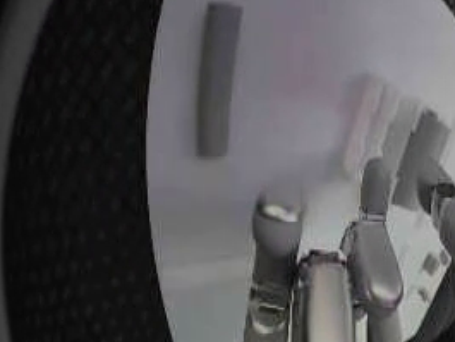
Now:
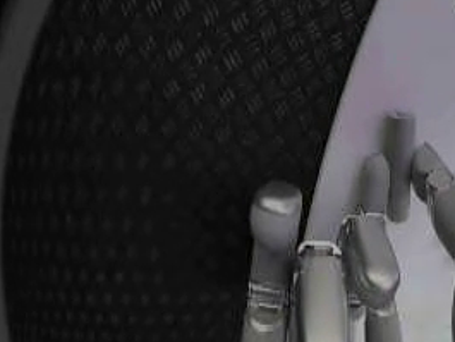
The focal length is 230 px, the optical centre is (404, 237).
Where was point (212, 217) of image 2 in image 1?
moved
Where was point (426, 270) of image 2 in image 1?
[331, 212]
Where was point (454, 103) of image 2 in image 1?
out of view
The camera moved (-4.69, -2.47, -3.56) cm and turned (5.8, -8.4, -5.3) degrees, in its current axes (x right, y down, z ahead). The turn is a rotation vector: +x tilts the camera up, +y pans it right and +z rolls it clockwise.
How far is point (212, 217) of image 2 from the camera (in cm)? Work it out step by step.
Match in image 1: it moved, so can't triangulate
Depth by eye ~ 8.6 cm
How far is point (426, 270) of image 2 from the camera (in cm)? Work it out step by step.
Match in image 1: (331, 212)
Lens distortion: too large to triangulate
Depth by eye ~ 19.9 cm
